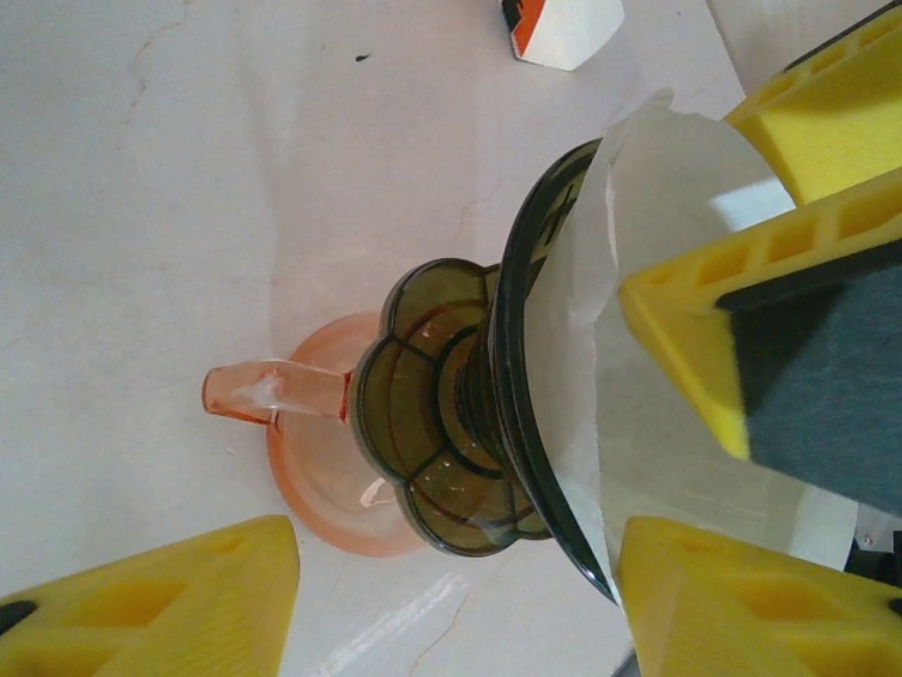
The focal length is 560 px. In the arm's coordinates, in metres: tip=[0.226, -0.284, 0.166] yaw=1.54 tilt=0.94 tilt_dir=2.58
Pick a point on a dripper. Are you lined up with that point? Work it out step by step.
Dripper: at (451, 409)
Where the gripper would land, going straight down: (243, 533)
Gap right in the image ~ 0.036 m
Gap up in the image ~ 0.036 m
Image right, in the arm's axes = (cos(yaw), sin(yaw)) = (cos(1.54), sin(1.54)) = (0.031, 1.000)
Image up, in the arm's axes = (-sin(yaw), cos(yaw)) = (-1.000, 0.031)
Move = gap right * image right + gap up * image up = 0.036 * (0.031, 1.000) + 0.036 * (-1.000, 0.031) = (-0.035, 0.037) m
Goal = tip + move = (0.226, -0.284) + (-0.035, 0.037) = (0.191, -0.247) m
Length of the move = sqrt((-0.035)**2 + 0.037**2) = 0.051 m
Lined up (within 0.02 m)? 0.051 >= 0.02, so no
